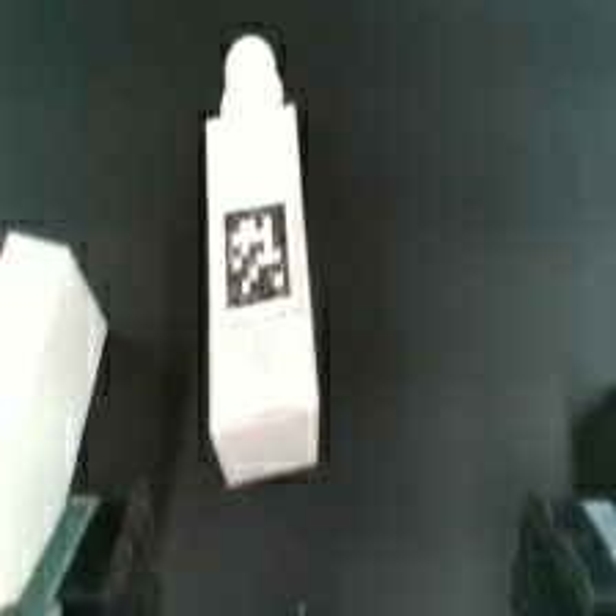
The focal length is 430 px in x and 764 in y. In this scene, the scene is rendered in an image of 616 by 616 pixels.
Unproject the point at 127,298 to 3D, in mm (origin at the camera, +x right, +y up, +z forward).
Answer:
(-69, 1, 164)

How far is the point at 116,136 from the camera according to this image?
7.29 inches

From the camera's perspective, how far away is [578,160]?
18.0 cm

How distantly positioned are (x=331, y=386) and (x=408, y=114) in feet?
0.259

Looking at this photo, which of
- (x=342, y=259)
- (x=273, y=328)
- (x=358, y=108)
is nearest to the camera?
(x=273, y=328)

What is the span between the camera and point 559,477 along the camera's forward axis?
0.144 metres

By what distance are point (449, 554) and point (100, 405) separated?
12.1 centimetres

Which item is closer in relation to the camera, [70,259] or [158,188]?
[70,259]

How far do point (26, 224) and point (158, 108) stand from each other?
2.28 inches

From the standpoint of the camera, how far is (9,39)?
0.202 metres

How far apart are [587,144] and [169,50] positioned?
18.3 cm

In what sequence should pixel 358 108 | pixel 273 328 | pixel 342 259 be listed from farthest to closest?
pixel 358 108 > pixel 342 259 > pixel 273 328

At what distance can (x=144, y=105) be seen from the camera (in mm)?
190

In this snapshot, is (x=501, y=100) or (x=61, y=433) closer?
(x=61, y=433)

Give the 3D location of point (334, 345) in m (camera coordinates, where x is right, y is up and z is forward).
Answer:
(0.008, -0.009, 0.158)

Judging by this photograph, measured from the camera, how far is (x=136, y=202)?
17.6 cm

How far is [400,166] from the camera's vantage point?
0.590ft

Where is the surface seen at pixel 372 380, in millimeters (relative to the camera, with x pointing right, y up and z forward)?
(21, -16, 154)

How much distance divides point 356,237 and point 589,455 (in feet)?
0.298

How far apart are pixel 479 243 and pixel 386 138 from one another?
45 mm

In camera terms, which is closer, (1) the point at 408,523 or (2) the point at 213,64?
(1) the point at 408,523

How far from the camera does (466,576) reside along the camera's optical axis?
13.6cm

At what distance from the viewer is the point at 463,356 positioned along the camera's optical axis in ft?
0.514
